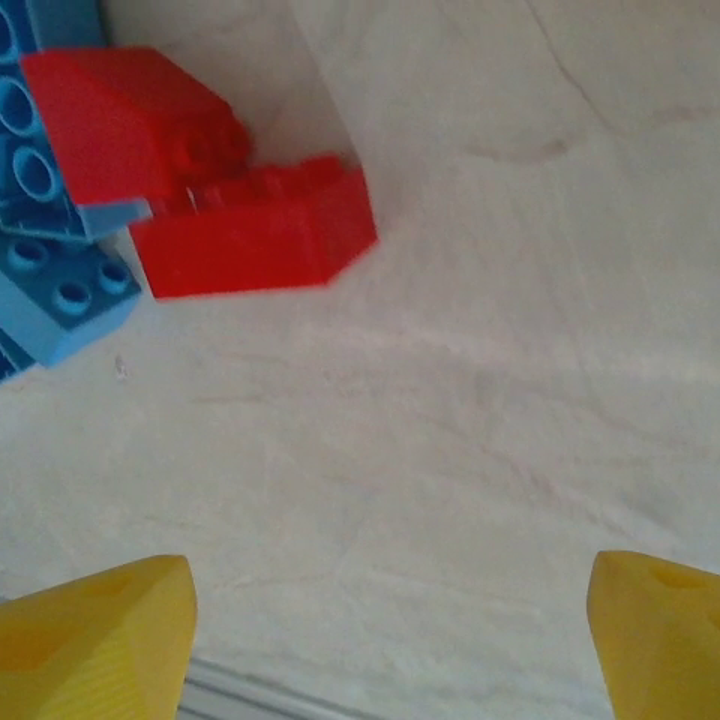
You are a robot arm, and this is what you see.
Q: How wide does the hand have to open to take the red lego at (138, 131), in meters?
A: 0.041m
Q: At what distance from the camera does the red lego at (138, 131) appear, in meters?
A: 0.122m
